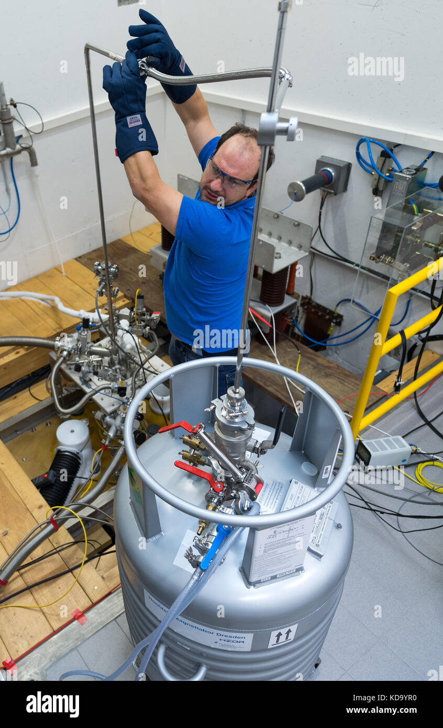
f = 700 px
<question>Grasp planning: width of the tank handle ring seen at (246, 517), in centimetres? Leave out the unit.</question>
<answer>49.7</answer>
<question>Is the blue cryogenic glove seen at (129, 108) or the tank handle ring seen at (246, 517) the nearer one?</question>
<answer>tank handle ring</answer>
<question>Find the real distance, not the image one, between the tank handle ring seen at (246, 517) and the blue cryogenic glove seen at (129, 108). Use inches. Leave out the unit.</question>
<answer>53.9</answer>
